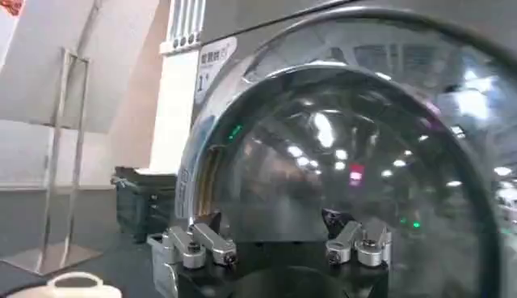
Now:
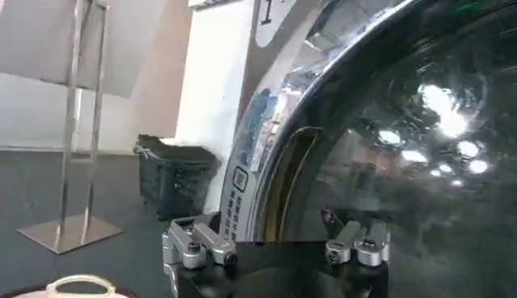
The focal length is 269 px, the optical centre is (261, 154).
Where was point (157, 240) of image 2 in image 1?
[135, 259]
